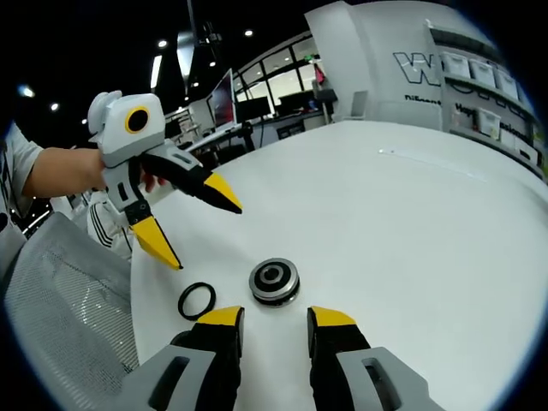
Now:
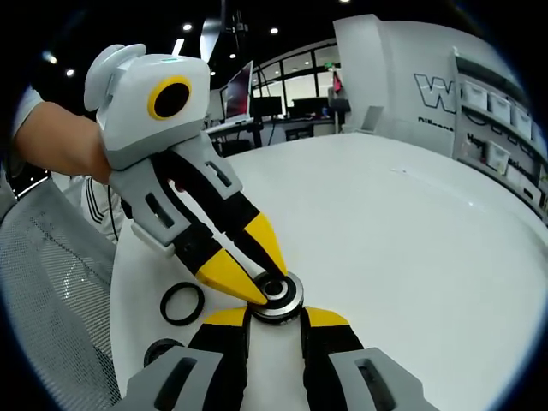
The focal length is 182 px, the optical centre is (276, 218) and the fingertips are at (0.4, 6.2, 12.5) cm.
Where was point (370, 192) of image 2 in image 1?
[359, 177]
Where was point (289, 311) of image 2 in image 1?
[286, 292]
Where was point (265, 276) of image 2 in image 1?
[262, 266]
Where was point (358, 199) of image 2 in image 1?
[348, 185]
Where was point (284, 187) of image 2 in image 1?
[277, 184]
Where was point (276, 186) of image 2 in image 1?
[270, 185]
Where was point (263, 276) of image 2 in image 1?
[261, 267]
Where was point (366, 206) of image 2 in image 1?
[356, 191]
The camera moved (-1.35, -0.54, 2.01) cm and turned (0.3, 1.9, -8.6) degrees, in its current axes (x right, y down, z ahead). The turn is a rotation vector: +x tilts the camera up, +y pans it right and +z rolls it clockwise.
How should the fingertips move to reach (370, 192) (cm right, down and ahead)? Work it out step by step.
In image 1: (359, 177)
Lens distortion: too large to triangulate
Depth by eye ≈ 27.9 cm
Right of the camera ≈ 16.1 cm
Down from the camera ≈ -4.4 cm
From the fingertips = (right, down, depth) - fingertips = (16.1, -4.4, 27.9) - (0.4, 6.2, 12.5) = (15.7, -10.6, 15.4) cm
Between the fingers? no
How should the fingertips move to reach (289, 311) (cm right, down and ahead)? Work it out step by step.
In image 1: (286, 292)
Lens distortion: small
Without the rotation = (286, 292) rotated by (-0.3, -1.9, 8.6) degrees = (269, 293)
Disparity in x = 269 - 289 = -20 px
Pixels from centre = 269 - 276 = -7 px
Depth = (focal length * move right - pixels from centre * move ahead) / disparity = (182 * (-1.35) - (-7) * 2.01) / (-20) = (-245.7 - (-14.07)) / (-20) = -231.63 / (-20) = 11.6 cm
Right of the camera ≈ 0.9 cm
Down from the camera ≈ 6.6 cm
From the fingertips = (right, down, depth) - fingertips = (0.9, 6.6, 11.6) - (0.4, 6.2, 12.5) = (0.5, 0.4, -0.9) cm
Between the fingers? yes
